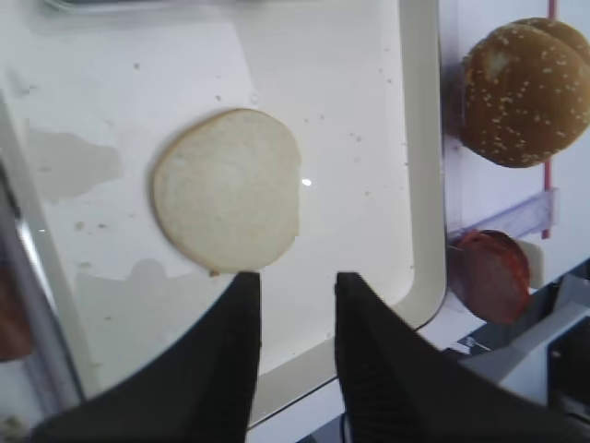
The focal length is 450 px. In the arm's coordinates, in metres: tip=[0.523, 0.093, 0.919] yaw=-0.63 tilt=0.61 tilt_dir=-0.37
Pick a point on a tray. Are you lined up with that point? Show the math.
Tray: at (101, 88)
Spot straight below the gripper: (147, 207)
Gap right in the picture ≈ -0.015 m
Gap up in the picture ≈ 0.058 m
Picture right, in the arm's axes = (cos(yaw), sin(yaw)) = (cos(-0.63), sin(-0.63)) = (0.808, -0.589)
Picture up, in the arm's axes = (-sin(yaw), cos(yaw)) = (0.589, 0.808)
Move = gap right × picture right + gap up × picture up = -0.015 × (0.808, -0.589) + 0.058 × (0.589, 0.808) = (0.022, 0.056) m
Target = tip + move = (0.523, 0.093) + (0.022, 0.056) = (0.545, 0.149) m
Length of the move = √(0.022² + 0.056²) = 0.060 m
Lined up (within 0.02 m)? 0.060 ≥ 0.02, so no
